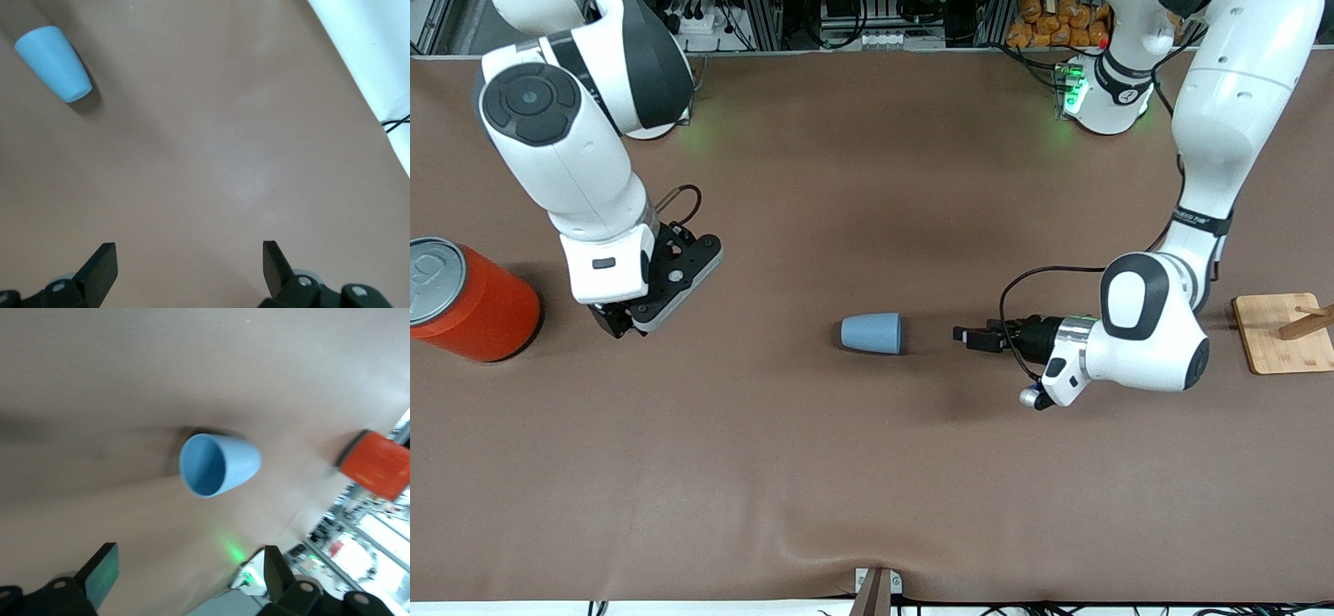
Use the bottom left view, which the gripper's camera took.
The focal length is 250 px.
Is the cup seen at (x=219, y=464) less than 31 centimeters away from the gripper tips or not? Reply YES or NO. YES
